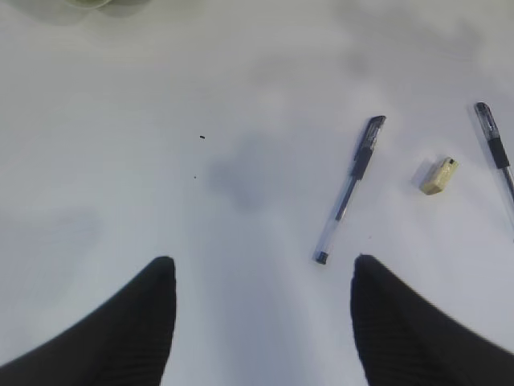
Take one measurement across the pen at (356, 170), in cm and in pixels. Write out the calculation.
True size: about 14.8 cm
Opposite edges: (320, 263), (378, 116)
Size in pixels = sqrt((378 - 320)^2 + (263 - 116)^2) = 158 px
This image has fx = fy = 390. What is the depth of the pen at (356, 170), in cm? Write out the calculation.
Distance from the camera = focal length * true size / size in pixels = 390 * 14.8 / 158 = 36.5 cm
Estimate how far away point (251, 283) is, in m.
0.316
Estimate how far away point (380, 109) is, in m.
0.379
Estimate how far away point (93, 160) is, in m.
0.317
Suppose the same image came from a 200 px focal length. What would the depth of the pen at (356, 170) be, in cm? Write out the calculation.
Distance from the camera = focal length * true size / size in pixels = 200 * 14.8 / 158 = 18.7 cm
